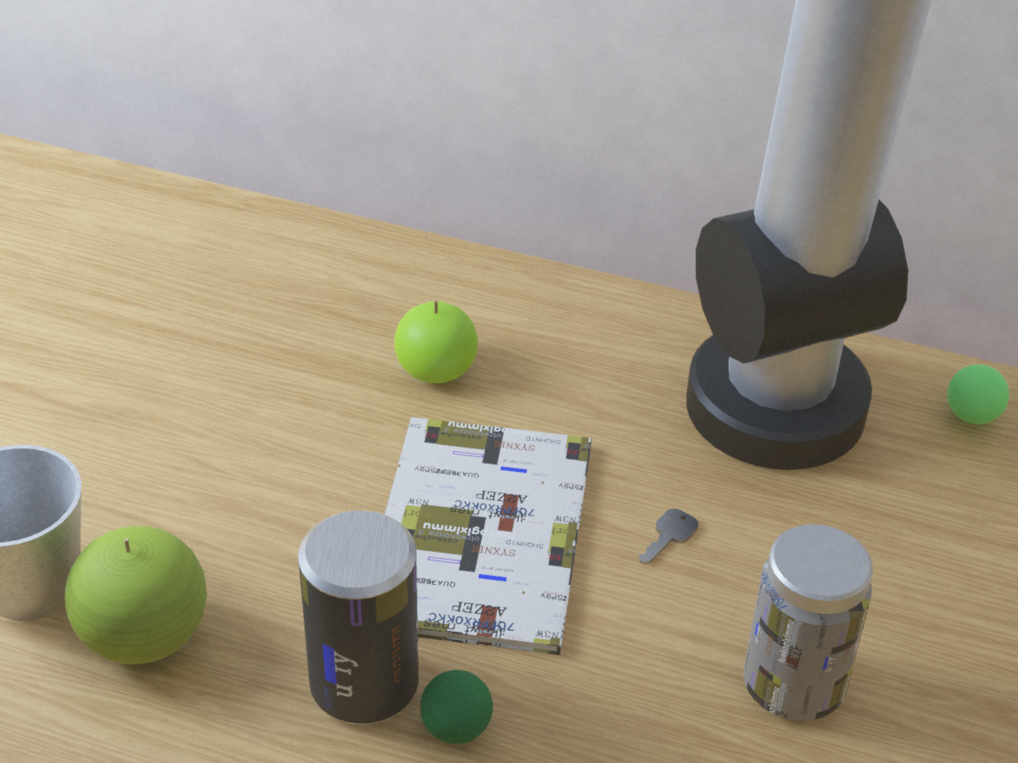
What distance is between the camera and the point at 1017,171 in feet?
4.128

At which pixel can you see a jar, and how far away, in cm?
[808,621], 93.1 cm

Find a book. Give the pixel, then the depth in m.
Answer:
[491, 530], 1.093 m

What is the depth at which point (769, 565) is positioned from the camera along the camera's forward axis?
942 millimetres

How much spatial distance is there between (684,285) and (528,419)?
30.3cm

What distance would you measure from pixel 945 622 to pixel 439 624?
1.056 feet

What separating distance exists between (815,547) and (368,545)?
0.835ft

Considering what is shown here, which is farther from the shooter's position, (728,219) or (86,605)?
(728,219)

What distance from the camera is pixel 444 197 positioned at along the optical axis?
146.0 centimetres

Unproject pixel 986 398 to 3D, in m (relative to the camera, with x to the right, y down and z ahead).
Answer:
(0.336, 0.012, 1.165)

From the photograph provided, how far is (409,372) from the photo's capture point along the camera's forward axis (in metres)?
1.196

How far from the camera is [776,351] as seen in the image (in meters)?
1.088

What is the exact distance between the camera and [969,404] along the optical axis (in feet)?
3.838

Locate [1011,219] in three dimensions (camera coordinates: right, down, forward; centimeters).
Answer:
(39.0, -12.6, 128.6)

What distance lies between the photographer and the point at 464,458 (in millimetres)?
1143

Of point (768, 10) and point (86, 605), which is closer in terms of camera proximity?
point (86, 605)

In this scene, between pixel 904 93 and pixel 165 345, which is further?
pixel 165 345

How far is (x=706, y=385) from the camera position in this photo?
1166 mm

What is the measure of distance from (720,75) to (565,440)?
0.334 meters
